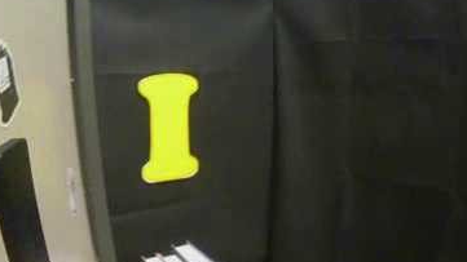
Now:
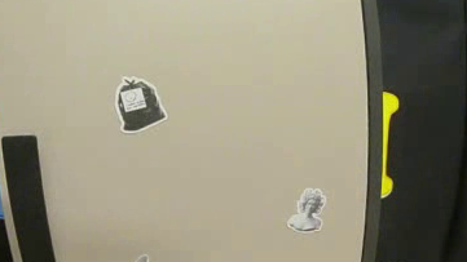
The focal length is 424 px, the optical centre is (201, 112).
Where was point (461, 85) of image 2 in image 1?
[265, 67]
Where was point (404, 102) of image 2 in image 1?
[204, 84]
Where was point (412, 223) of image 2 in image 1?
[215, 203]
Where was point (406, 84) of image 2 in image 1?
[208, 66]
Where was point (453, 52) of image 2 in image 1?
[257, 35]
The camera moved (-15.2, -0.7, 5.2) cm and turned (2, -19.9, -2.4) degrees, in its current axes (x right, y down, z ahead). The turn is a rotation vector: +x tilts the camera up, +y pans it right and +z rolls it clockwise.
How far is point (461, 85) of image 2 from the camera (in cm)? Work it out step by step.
Same point in image 1: (265, 67)
Lens distortion: too large to triangulate
Estimated depth ~ 115.6 cm
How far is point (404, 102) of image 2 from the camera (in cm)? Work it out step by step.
Same point in image 1: (204, 84)
Lens distortion: too large to triangulate
Estimated depth ~ 114.8 cm
